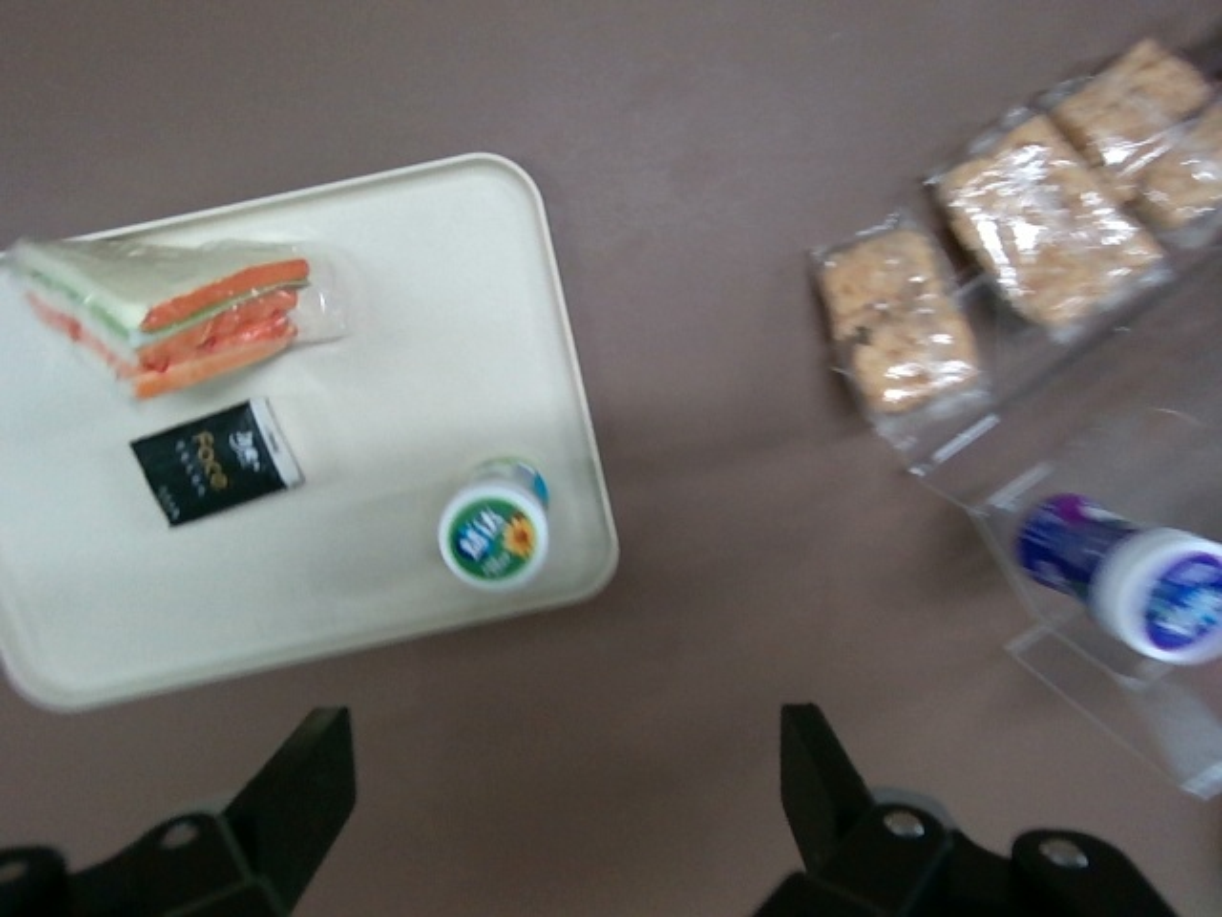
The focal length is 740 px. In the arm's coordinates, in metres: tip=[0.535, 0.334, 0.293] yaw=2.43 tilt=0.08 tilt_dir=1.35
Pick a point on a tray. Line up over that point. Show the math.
Tray: pixel (451, 373)
Spot straight below the gripper: (587, 453)
Offset right in the image ≈ -0.076 m
Offset up in the image ≈ 0.050 m
Image right, in the arm's axes = (cos(yaw), sin(yaw)) = (cos(2.43), sin(2.43)) = (-0.757, 0.653)
Image up, in the arm's axes = (-sin(yaw), cos(yaw)) = (-0.653, -0.757)
Move = offset right * image right + offset up * image up = -0.076 * (-0.757, 0.653) + 0.050 * (-0.653, -0.757) = (0.025, -0.087) m
Goal = tip + move = (0.535, 0.334) + (0.025, -0.087) = (0.560, 0.247) m
Distance to move = sqrt(0.025^2 + (-0.087)^2) = 0.091 m
Lined up to begin with (within 0.02 m)? 0.091 >= 0.02, so no
